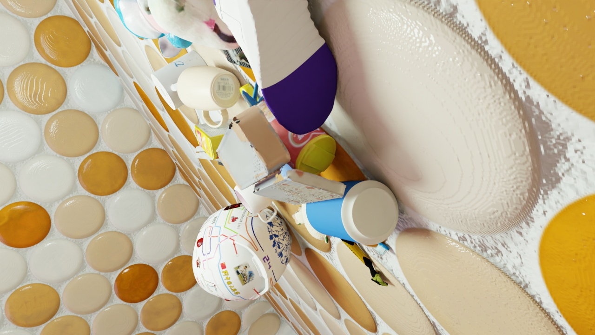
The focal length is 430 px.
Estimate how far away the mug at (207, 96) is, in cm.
77.2
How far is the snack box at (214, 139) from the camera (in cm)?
81.4
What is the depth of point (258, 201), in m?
0.97
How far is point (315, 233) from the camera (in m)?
0.77
